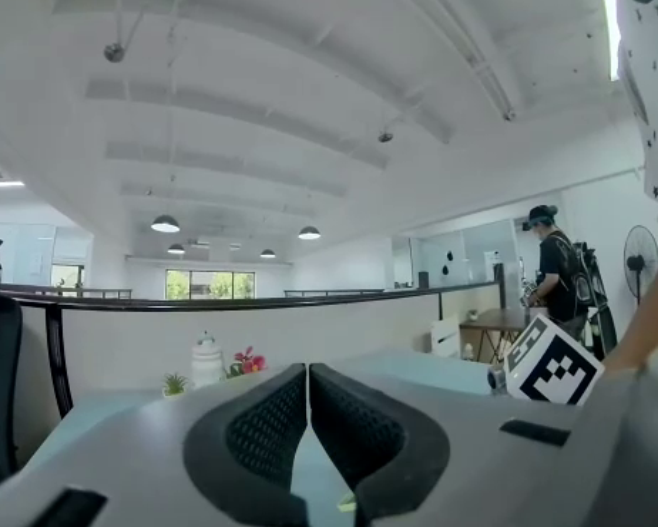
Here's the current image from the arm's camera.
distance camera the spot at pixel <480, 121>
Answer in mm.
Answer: Maybe 2817 mm.
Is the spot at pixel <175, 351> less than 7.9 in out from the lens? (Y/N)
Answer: N
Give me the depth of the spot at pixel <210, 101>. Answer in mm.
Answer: The depth is 2357 mm.
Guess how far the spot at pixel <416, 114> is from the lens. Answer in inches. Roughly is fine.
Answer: Close to 109 in.
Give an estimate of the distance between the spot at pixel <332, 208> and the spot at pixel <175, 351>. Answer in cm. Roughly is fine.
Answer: About 577 cm.
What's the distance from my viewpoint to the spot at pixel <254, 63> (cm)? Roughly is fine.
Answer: The spot at pixel <254, 63> sits about 192 cm away.
